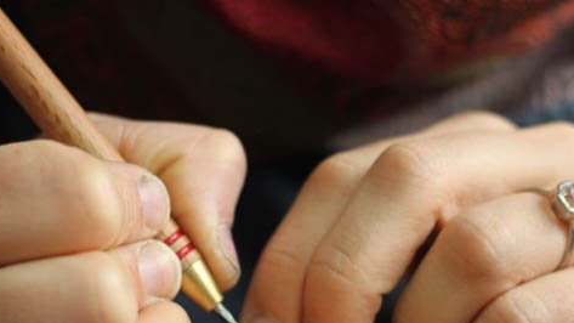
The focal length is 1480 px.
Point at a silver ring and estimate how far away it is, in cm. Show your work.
Location: (568, 211)
Endpoints: (566, 181), (568, 264)
Apparent span = √((568 - 566)² + (264 - 181)²) = 83 px
True span ≈ 2.1 cm
Depth = focal length · true span / apparent span = 1480 · 2.1 / 83 = 37.4 cm
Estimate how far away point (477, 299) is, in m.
0.367
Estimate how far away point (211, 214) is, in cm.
37.0
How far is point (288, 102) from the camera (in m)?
0.459
